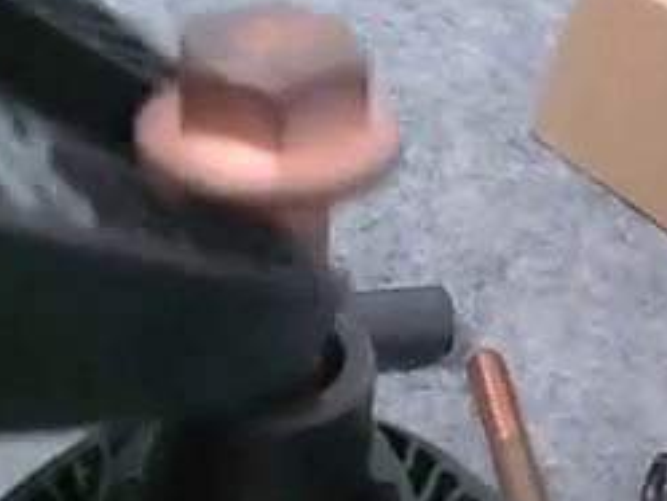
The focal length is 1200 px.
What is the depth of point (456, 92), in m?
0.382
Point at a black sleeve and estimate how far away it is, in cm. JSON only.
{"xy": [258, 496], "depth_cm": 11.5}
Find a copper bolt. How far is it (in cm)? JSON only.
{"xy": [269, 116], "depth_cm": 9.3}
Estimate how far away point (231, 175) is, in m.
0.096
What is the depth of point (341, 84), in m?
0.095
